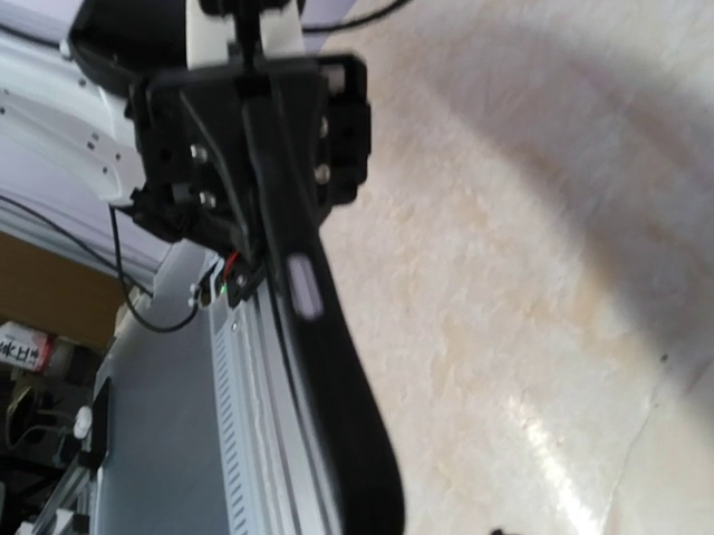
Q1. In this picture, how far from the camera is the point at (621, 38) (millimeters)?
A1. 307 mm

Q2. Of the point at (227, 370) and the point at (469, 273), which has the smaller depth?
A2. The point at (469, 273)

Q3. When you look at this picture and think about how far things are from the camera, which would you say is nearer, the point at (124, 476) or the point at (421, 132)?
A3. The point at (421, 132)

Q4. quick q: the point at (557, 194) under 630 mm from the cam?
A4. Yes

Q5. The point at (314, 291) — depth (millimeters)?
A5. 114 mm

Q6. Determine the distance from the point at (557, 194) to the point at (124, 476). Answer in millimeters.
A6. 637 mm

